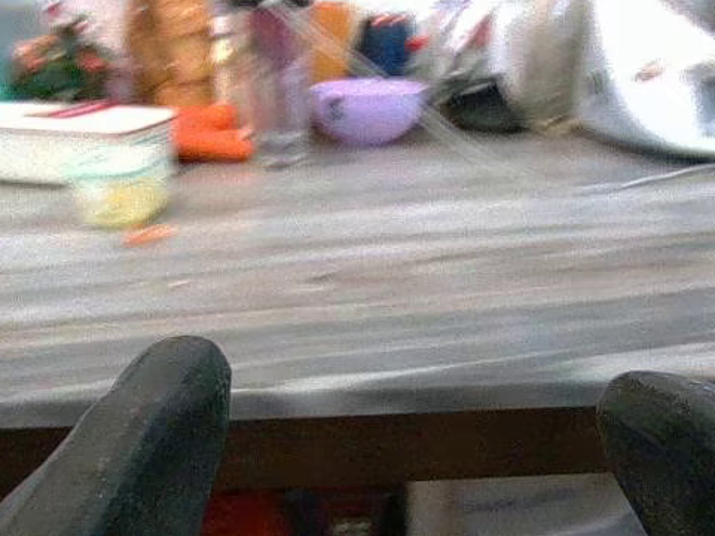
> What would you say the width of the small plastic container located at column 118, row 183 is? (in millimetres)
I'd say 75 mm.
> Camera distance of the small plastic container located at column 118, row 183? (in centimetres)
Depth: 44.5 cm.
